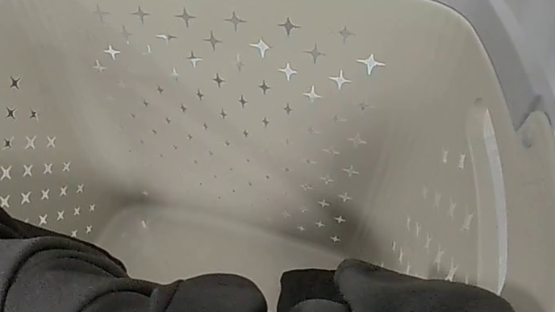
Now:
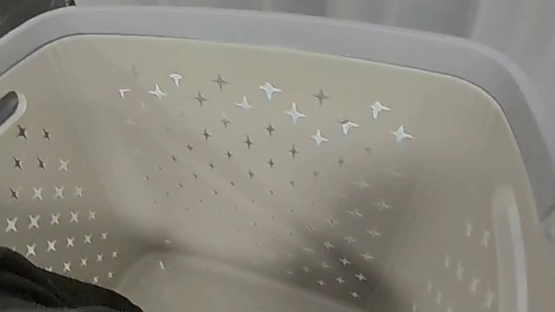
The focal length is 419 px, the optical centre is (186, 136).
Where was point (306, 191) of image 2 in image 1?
[281, 130]
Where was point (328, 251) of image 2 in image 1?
[307, 193]
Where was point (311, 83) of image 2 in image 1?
[279, 13]
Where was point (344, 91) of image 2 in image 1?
[312, 20]
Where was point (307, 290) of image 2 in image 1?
[288, 237]
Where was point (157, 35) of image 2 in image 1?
out of view
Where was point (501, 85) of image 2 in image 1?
[473, 5]
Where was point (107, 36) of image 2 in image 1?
out of view
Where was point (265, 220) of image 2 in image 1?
[242, 164]
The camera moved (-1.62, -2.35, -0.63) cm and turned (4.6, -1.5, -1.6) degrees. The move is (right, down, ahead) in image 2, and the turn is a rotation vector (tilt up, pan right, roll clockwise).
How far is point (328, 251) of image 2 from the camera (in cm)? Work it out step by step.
In image 1: (307, 193)
Lens distortion: too large to triangulate
Depth by eye: about 41.8 cm
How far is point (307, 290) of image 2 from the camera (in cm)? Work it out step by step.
In image 1: (288, 237)
Lens distortion: too large to triangulate
Depth by eye: about 47.3 cm
